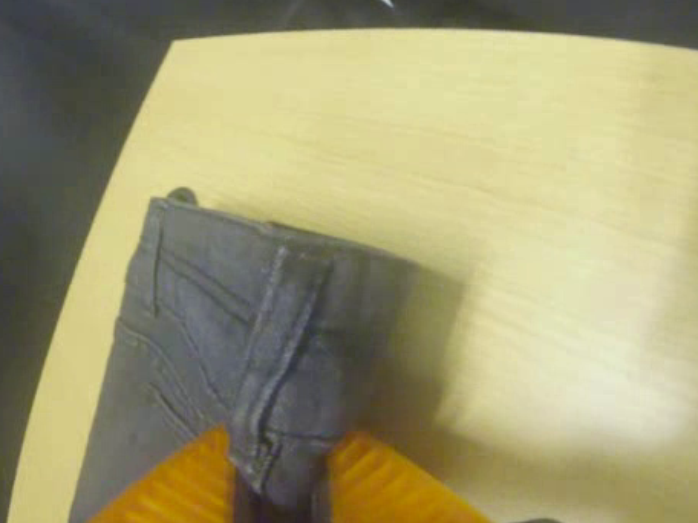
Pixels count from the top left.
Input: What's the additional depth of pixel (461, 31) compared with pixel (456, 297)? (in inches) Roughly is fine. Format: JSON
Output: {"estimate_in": 1}
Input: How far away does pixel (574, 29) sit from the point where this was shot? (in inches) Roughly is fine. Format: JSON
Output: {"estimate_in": 16}
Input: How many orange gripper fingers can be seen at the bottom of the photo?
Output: There are two orange gripper fingers.
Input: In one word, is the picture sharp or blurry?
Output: Blurry
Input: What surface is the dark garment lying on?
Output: A light wooden table
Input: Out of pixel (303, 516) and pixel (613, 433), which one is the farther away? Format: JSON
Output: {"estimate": "pixel (613, 433)"}
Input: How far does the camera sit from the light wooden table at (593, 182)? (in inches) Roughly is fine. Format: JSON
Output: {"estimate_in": 6}
